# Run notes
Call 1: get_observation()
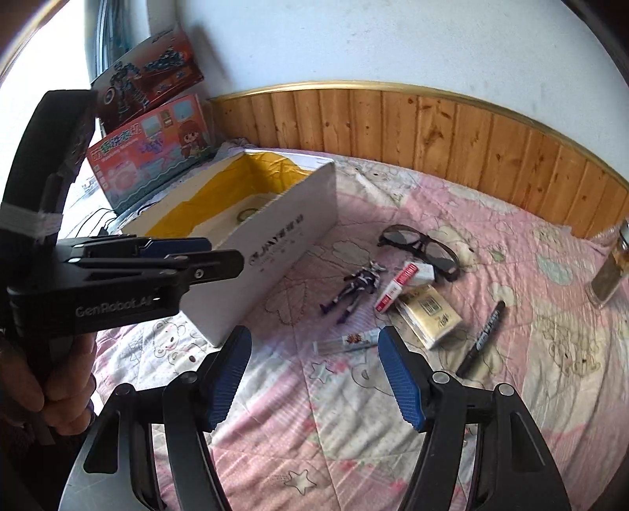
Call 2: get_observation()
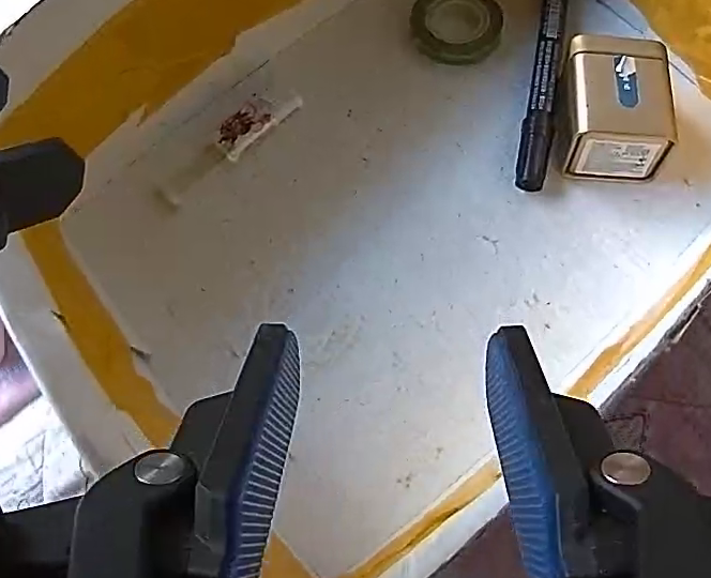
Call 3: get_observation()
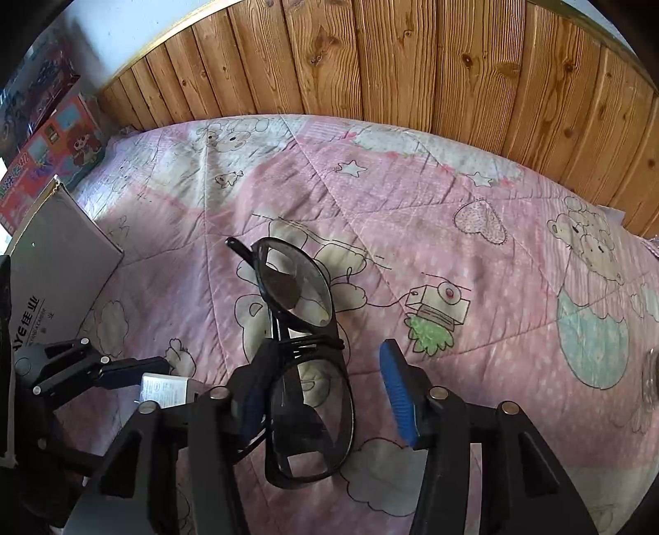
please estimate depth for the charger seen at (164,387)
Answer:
11.9 centimeters.
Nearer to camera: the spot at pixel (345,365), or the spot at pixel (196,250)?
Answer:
The spot at pixel (345,365).
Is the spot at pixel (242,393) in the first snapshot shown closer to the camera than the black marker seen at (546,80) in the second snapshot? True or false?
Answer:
True.
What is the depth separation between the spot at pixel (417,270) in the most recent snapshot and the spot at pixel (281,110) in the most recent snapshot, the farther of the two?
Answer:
15.8 centimeters.
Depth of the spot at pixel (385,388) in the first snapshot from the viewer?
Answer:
22.6 centimeters.
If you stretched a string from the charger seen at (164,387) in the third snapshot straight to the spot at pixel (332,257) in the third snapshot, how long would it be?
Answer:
14.0 centimeters.
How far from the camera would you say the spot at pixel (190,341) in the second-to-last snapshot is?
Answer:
28.8 centimeters.
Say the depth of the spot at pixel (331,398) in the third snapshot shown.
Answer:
12.6 centimeters.
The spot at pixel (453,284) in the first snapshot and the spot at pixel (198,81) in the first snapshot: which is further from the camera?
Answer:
The spot at pixel (198,81) in the first snapshot.
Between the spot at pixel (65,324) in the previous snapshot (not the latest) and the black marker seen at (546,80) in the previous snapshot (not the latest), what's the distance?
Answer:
23.4 centimeters.
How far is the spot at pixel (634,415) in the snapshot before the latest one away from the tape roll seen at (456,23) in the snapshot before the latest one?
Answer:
21.0 centimeters.
